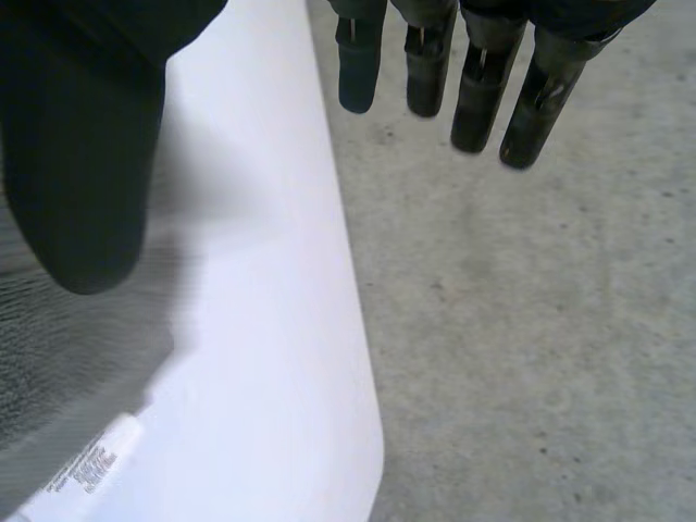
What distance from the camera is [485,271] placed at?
1.737 feet

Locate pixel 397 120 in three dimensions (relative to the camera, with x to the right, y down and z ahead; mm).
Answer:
(66, -170, 529)

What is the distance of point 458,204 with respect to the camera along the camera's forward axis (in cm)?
52.5

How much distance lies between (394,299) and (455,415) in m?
0.177

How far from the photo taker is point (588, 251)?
49.3 cm

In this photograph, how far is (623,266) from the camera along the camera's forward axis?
1.592 ft

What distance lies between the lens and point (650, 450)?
510 millimetres

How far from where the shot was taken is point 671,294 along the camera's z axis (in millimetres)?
476

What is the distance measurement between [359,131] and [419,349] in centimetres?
29.5

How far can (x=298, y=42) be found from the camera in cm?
49.5

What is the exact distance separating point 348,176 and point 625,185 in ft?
1.049

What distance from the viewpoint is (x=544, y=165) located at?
492mm

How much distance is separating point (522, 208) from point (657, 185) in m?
0.139

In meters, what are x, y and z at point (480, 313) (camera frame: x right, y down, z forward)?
(0.171, 0.071, 0.540)
